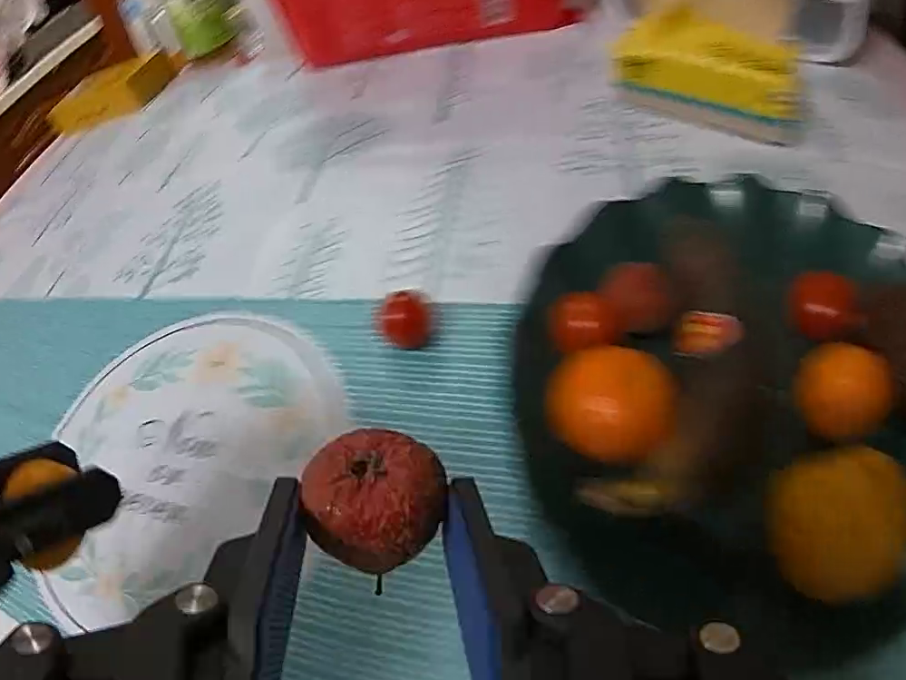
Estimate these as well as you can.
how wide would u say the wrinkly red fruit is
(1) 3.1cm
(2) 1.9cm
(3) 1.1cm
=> 1
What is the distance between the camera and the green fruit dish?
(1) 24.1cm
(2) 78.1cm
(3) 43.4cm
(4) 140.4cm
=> 1
